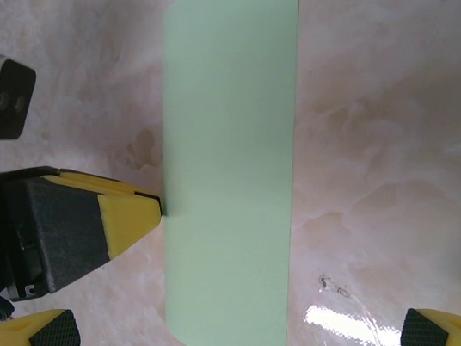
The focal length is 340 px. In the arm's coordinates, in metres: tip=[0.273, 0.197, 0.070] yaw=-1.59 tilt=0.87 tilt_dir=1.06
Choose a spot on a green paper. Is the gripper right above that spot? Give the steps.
Green paper: at (230, 37)
Where the gripper would land: (348, 278)
Offset right in the image ≈ -0.064 m
Offset up in the image ≈ 0.110 m
Image right, in the arm's axes = (cos(yaw), sin(yaw)) = (cos(-1.59), sin(-1.59)) = (-0.019, -1.000)
Image up, in the arm's axes = (-sin(yaw), cos(yaw)) = (1.000, -0.019)
Move = offset right · image right + offset up · image up = -0.064 · (-0.019, -1.000) + 0.110 · (1.000, -0.019) = (0.111, 0.062) m
Target = tip + move = (0.273, 0.197) + (0.111, 0.062) = (0.384, 0.259) m
Length of the move = √(0.111² + 0.062²) = 0.127 m
Lined up (within 0.02 m)? 0.127 ≥ 0.02, so no
